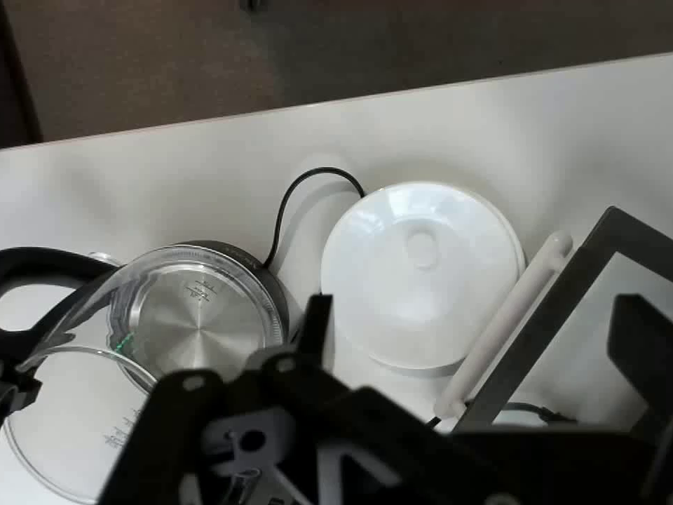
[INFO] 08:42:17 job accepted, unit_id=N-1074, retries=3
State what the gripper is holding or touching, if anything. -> Nothing that can be seen
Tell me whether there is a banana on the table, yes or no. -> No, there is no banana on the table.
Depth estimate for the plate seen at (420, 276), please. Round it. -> I'd say 0.46 meters.
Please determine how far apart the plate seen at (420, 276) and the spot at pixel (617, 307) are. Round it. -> Around 0.31 meters, point to point.
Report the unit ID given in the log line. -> The unit ID is N-1074.
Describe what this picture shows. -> A robot's black gripper is above a white table with a clear glass kettle with a black handle, a round white object, a white rod-like object and a dark-framed panel.
